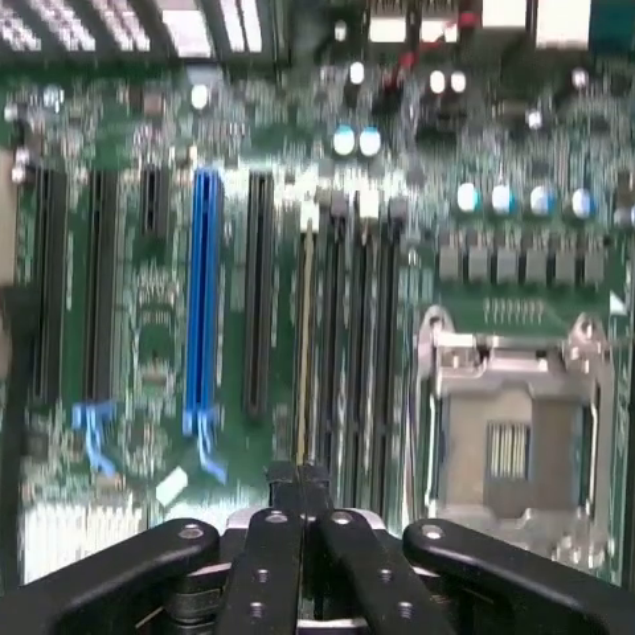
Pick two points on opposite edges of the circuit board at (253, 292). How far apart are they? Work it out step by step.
Real span ≈ 22.6 cm
Edge pixels: (42, 321), (631, 242)
Apparent span = √((631 - 42)² + (321 - 242)²) = 594 px
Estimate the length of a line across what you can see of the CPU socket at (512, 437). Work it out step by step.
Real span ≈ 7.3 cm
Edge pixels: (417, 434), (612, 442)
Apparent span = √((612 - 417)² + (442 - 434)²) = 195 px
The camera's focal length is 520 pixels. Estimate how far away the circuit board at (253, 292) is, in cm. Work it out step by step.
Distance from the camera = focal length × real span / apparent span = 520 × 22.6 / 594 = 19.8 cm
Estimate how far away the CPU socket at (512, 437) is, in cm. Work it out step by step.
Distance from the camera = focal length × real span / apparent span = 520 × 7.3 / 195 = 19.5 cm
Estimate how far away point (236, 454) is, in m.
0.202
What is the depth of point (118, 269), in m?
0.205
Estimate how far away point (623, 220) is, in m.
0.192
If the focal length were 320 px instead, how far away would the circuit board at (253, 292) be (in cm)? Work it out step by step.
Distance from the camera = focal length × real span / apparent span = 320 × 22.6 / 594 = 12.2 cm
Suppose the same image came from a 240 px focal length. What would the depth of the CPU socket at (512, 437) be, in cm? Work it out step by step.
Distance from the camera = focal length × real span / apparent span = 240 × 7.3 / 195 = 9.0 cm
